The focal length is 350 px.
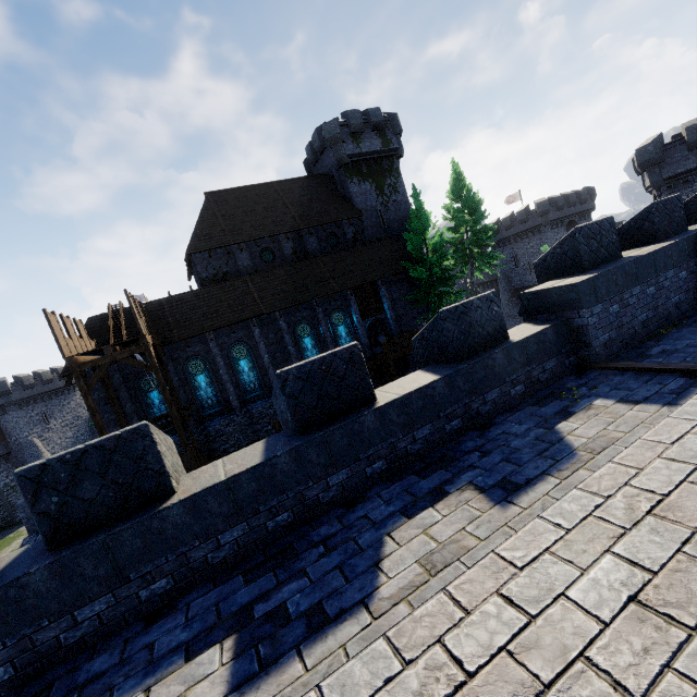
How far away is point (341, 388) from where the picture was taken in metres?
5.22

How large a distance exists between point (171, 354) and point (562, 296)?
22868 mm

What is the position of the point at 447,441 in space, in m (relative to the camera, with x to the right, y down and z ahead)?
(1.59, 1.50, 5.63)

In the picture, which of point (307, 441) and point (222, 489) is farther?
point (307, 441)

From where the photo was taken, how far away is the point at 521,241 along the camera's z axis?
50.4 meters

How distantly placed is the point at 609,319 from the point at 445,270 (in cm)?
2127

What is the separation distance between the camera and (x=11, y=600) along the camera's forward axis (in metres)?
3.50

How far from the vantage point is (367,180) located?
32.4 m

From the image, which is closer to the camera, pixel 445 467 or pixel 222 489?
pixel 222 489

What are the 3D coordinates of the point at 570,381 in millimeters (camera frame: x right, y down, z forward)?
(4076, 611, 6410)

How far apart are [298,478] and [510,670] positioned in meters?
3.55

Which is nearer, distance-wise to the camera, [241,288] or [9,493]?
[241,288]

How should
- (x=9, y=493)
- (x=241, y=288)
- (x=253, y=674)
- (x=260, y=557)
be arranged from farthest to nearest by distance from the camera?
1. (x=9, y=493)
2. (x=241, y=288)
3. (x=260, y=557)
4. (x=253, y=674)

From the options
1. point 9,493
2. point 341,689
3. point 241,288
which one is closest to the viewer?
point 341,689

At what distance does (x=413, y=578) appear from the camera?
3271 millimetres

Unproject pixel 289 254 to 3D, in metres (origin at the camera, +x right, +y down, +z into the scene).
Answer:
(-4.97, -7.89, 29.17)

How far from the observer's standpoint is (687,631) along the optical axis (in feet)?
4.37

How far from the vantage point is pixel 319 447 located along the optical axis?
4.78m

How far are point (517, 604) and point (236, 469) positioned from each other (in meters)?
3.63

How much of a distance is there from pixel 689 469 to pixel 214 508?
4.44 metres

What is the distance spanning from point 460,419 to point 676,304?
6.17 m

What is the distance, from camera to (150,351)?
54.0ft

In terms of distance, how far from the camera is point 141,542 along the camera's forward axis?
394cm
